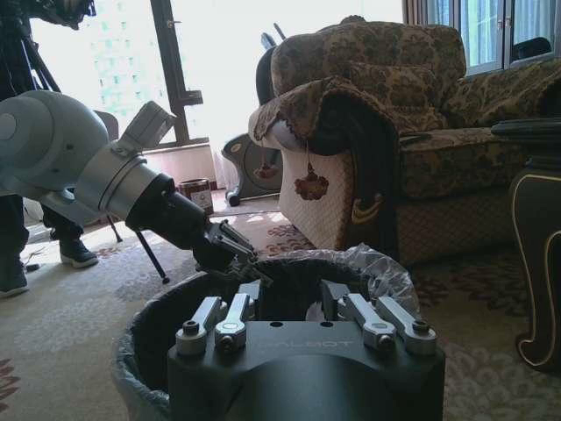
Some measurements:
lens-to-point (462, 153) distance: 1.056 m
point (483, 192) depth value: 1.175 m
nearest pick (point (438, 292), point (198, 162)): point (438, 292)
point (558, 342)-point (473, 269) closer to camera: point (558, 342)
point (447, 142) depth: 1.077 m
